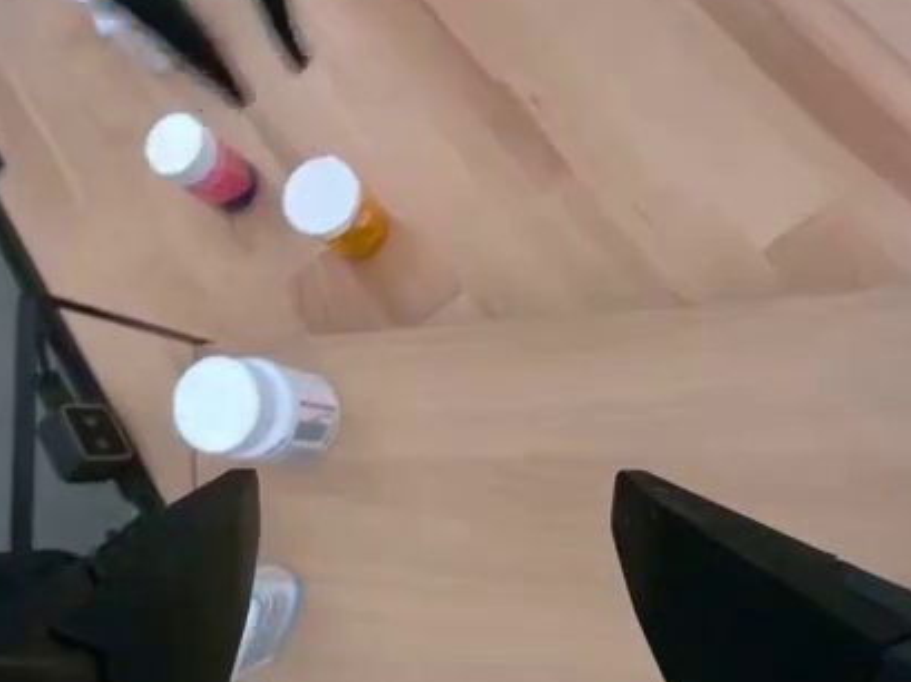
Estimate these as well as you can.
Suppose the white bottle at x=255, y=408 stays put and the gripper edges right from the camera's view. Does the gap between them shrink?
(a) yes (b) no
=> (b) no
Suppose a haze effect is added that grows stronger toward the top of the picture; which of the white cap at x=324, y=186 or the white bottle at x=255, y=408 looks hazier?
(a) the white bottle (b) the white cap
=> (b) the white cap
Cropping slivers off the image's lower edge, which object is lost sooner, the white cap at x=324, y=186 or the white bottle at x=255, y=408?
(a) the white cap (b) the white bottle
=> (b) the white bottle
